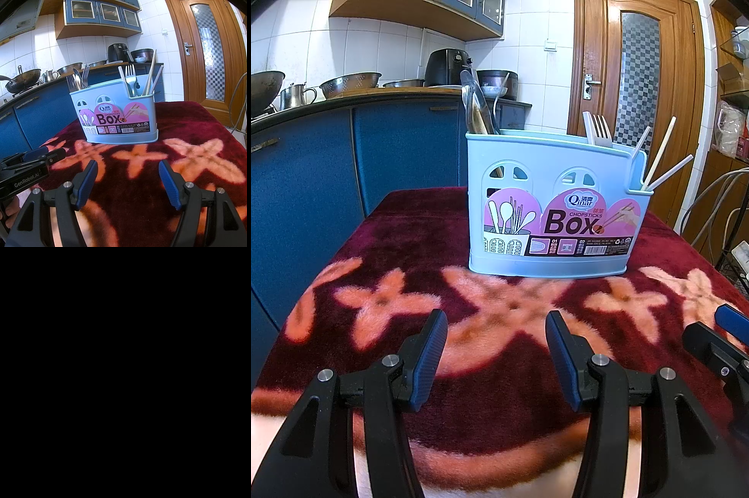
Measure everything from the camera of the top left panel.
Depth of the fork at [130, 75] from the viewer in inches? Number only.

10.2

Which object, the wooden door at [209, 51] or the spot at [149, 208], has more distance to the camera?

wooden door at [209, 51]

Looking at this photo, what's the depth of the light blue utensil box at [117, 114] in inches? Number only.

9.3

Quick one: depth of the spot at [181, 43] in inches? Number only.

41.9

